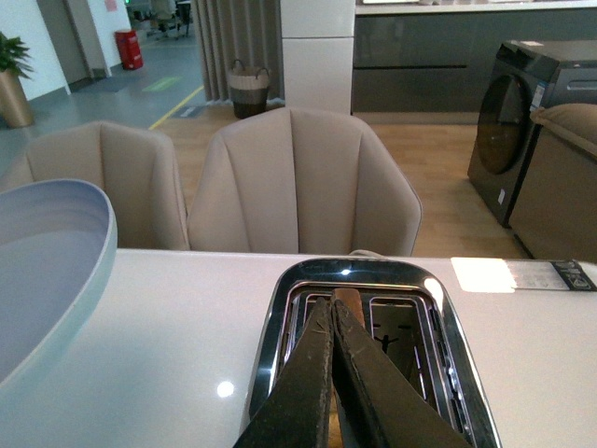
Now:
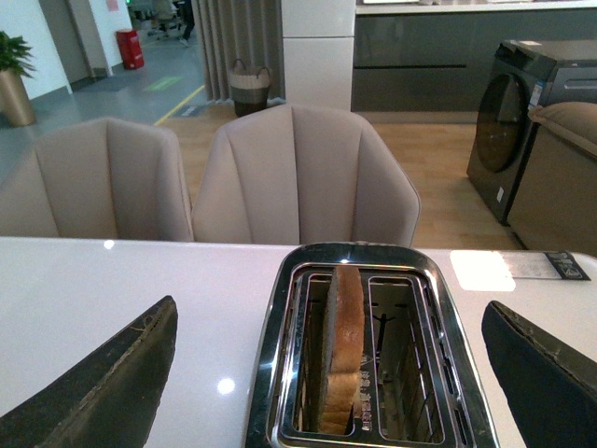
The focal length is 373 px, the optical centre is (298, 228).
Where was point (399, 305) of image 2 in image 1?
[403, 327]
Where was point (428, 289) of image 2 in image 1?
[433, 311]
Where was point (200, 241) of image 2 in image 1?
[195, 249]
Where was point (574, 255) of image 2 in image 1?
[581, 264]
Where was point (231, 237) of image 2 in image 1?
[228, 244]
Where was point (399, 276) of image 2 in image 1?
[402, 297]
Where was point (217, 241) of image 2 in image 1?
[214, 248]
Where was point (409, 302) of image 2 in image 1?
[414, 324]
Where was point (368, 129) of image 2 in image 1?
[369, 133]
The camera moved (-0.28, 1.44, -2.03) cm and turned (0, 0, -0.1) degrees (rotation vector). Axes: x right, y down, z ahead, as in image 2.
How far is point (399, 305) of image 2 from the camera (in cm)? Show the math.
In image 1: (403, 327)
Lens distortion: small
With the camera's turn undone = (403, 327) rotated by (0, 0, 0.1) degrees = (403, 327)
Disparity in y = 327 - 305 = 22 px
Pixels from centre = 327 - 228 = 99 px
Depth = (focal length × move down - pixels from centre × move ahead) / disparity = (373 × 1.44 - 99 × (-2.03)) / 22 = (537.12 - (-200.97)) / 22 = 738.09 / 22 = 33.5 cm
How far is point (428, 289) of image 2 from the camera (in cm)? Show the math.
In image 1: (433, 311)
Lens distortion: small
With the camera's turn undone = (433, 311) rotated by (0, 0, 0.1) degrees = (433, 311)
Disparity in y = 311 - 289 = 22 px
Pixels from centre = 311 - 228 = 83 px
Depth = (focal length × move down - pixels from centre × move ahead) / disparity = (373 × 1.44 - 83 × (-2.03)) / 22 = (537.12 - (-168.49)) / 22 = 705.61 / 22 = 32.1 cm
